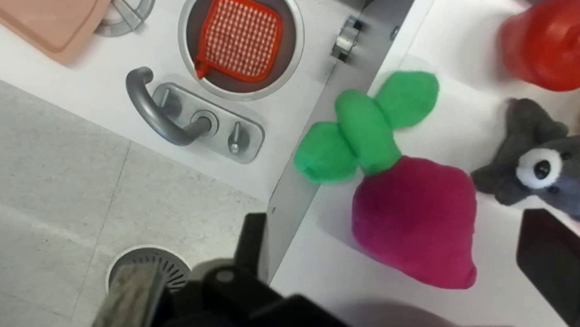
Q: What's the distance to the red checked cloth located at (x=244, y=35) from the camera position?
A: about 64.9 cm
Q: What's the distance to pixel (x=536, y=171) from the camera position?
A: about 19.6 cm
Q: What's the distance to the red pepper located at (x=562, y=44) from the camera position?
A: about 18.9 cm
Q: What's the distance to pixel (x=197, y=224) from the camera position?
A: about 117.7 cm
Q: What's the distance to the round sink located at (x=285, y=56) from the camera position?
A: about 64.4 cm
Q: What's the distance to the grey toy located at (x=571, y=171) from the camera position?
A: about 19.5 cm
